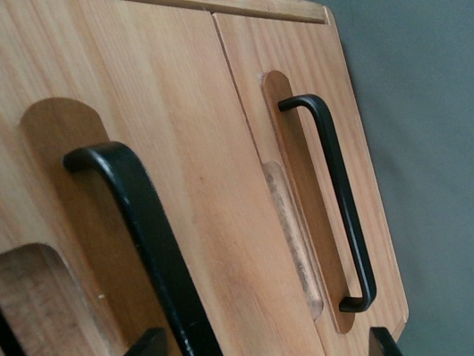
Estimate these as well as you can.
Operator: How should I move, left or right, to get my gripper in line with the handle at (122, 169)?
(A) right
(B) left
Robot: B
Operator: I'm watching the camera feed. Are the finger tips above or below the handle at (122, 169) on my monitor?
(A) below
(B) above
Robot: A
